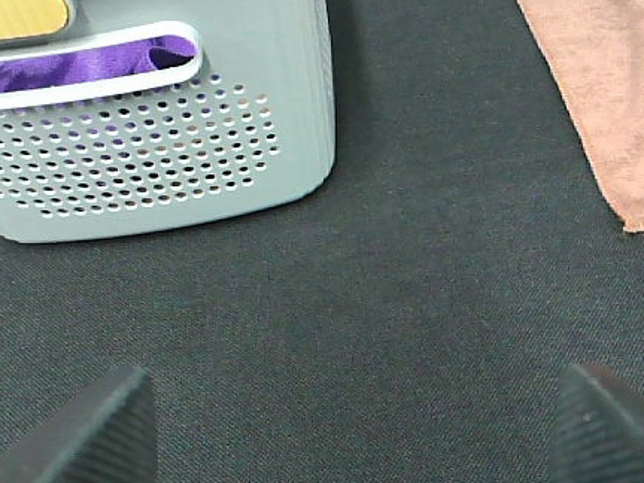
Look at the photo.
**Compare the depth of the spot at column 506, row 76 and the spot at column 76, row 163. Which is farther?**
The spot at column 506, row 76

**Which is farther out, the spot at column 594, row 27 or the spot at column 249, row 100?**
The spot at column 594, row 27

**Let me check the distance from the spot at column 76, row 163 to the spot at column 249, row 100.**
10.3 centimetres

